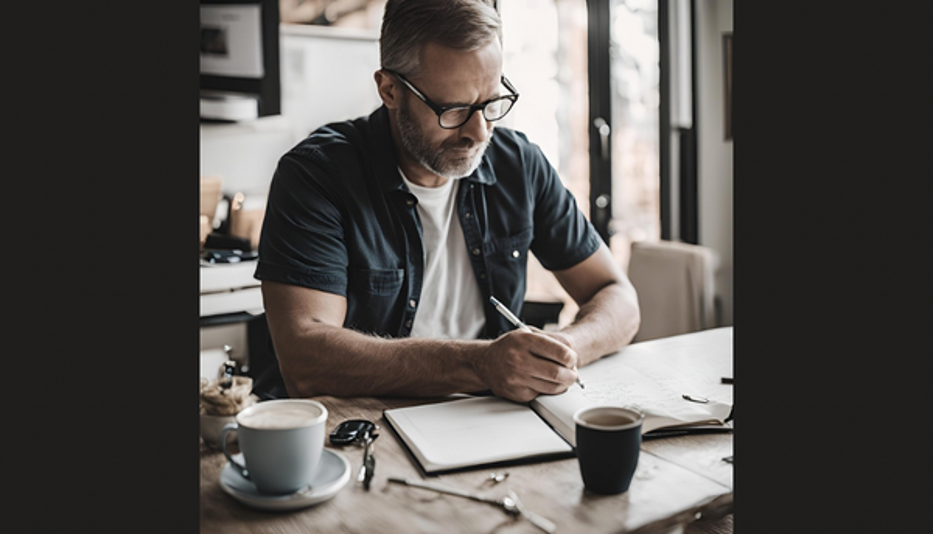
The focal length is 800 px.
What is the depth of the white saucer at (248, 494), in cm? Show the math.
Edges: (223, 489), (352, 470)
Real size ≈ 14.7 cm
Size in the image = √((352 - 223)² + (489 - 470)²) = 130 px
Distance = focal length × real size / size in the image = 800 × 14.7 / 130 = 90.5 cm
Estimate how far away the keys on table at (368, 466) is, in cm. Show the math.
Edges: (371, 436), (365, 491)
Real size ≈ 6.8 cm
Size in the image = √((371 - 365)² + (491 - 436)²) = 55 px
Distance = focal length × real size / size in the image = 800 × 6.8 / 55 = 98.9 cm
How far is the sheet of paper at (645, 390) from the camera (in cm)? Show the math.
Edges: (531, 402), (732, 375)
Real size ≈ 34.4 cm
Size in the image = √((732 - 531)² + (402 - 375)²) = 203 px
Distance = focal length × real size / size in the image = 800 × 34.4 / 203 = 135.6 cm
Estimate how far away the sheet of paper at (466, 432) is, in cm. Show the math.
Edges: (383, 412), (572, 454)
Real size ≈ 26.8 cm
Size in the image = √((572 - 383)² + (454 - 412)²) = 194 px
Distance = focal length × real size / size in the image = 800 × 26.8 / 194 = 110.5 cm
